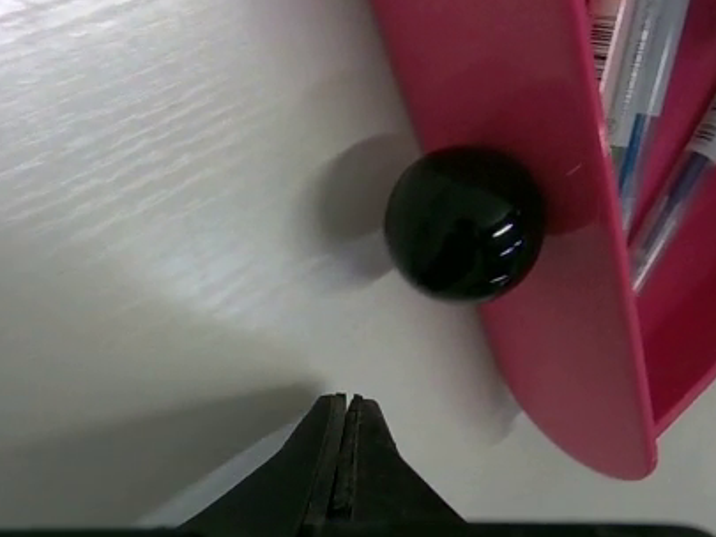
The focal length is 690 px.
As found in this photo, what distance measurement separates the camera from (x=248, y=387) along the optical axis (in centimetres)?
14.0

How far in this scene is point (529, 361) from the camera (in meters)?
0.170

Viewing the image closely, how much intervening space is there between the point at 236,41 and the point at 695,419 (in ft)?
0.820

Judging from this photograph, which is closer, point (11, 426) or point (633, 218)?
point (11, 426)

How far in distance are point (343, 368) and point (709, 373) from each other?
104 millimetres

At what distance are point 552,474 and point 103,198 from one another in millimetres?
170

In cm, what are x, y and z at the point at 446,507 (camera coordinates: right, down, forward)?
(1.1, 3.0, 8.3)

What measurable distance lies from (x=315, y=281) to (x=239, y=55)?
4.6 cm

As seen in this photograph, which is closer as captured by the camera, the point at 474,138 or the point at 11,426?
the point at 11,426

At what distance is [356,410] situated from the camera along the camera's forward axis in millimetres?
130

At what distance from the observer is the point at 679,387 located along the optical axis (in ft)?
0.599

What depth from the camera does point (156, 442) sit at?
130 millimetres

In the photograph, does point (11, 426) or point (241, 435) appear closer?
point (11, 426)

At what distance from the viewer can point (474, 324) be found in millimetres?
179

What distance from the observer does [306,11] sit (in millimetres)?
129

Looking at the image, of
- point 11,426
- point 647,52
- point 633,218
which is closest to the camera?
point 11,426

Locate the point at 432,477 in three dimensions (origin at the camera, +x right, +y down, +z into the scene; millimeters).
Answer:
(20, 57, 183)

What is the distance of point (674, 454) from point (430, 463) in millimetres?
150

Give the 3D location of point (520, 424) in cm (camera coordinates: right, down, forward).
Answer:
(4.9, 4.7, 20.3)

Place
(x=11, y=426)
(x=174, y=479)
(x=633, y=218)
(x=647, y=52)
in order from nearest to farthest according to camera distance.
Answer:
(x=11, y=426) → (x=174, y=479) → (x=647, y=52) → (x=633, y=218)

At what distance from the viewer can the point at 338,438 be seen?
0.372 feet

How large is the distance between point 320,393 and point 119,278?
0.175ft

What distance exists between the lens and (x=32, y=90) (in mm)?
104
